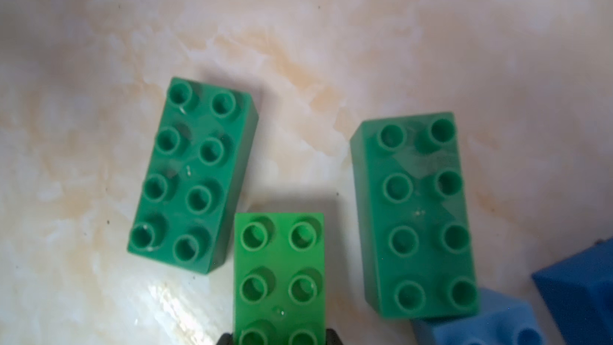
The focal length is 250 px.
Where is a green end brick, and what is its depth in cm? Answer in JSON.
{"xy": [279, 249], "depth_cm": 8.8}
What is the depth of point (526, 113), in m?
0.106
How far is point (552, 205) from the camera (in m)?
0.102
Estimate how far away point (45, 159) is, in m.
0.117
